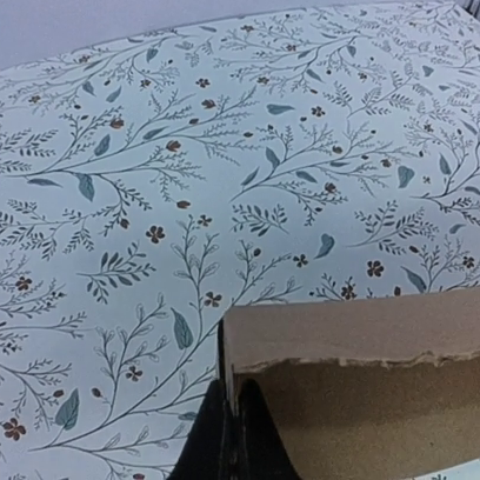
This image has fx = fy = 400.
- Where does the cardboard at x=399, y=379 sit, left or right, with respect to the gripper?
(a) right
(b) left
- a
